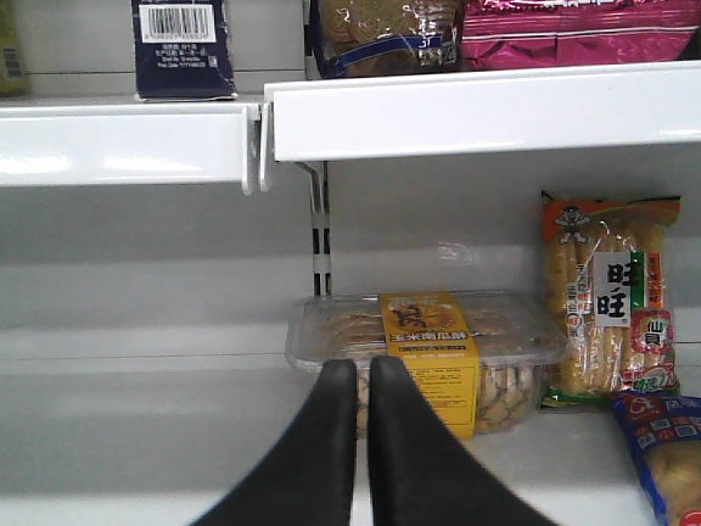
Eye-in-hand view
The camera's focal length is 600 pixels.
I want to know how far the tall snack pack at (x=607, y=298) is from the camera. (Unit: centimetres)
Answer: 55.6
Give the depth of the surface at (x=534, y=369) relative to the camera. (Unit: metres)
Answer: 0.500
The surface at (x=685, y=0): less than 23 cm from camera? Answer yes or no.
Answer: no
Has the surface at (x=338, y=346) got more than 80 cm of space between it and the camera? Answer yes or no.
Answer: no
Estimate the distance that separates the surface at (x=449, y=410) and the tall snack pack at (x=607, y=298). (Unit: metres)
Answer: 0.188
